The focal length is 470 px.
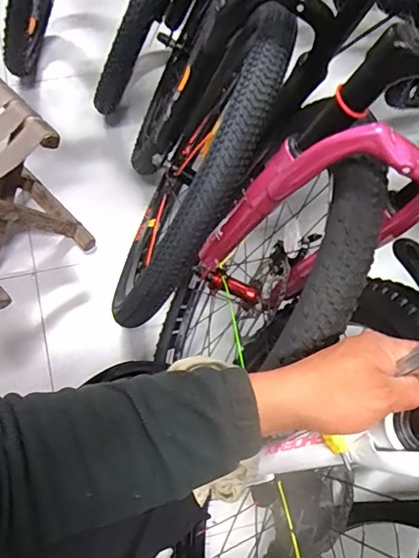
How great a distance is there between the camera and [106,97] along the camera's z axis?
108.1 centimetres

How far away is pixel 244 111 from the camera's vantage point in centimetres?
56.0

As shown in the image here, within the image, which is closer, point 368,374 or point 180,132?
point 368,374

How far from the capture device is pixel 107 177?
1.134 m

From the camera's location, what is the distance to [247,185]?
0.569 meters

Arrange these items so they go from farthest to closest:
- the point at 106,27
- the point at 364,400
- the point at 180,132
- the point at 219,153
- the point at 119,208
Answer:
the point at 106,27 → the point at 119,208 → the point at 180,132 → the point at 219,153 → the point at 364,400

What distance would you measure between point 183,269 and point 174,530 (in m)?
0.310

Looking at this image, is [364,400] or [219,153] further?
[219,153]

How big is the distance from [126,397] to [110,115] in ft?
3.341

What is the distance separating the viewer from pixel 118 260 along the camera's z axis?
1021 mm

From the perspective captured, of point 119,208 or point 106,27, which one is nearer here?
point 119,208

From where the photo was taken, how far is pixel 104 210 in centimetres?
109.2

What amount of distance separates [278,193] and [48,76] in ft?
3.156

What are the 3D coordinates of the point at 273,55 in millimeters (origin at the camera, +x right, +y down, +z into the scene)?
(71, -251, 582)

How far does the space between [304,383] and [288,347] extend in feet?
0.337

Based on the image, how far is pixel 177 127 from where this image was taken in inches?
29.64

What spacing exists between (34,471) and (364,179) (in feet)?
1.268

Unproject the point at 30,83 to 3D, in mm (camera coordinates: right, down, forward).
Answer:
(-459, -494, 1252)

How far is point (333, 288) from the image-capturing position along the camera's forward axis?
0.446 m

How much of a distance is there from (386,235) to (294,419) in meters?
0.282

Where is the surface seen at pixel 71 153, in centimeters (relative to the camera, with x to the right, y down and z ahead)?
(-33.9, -30.2, 117.8)

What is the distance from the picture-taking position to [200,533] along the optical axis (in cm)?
69.1

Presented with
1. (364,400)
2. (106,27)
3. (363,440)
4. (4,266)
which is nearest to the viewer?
(364,400)
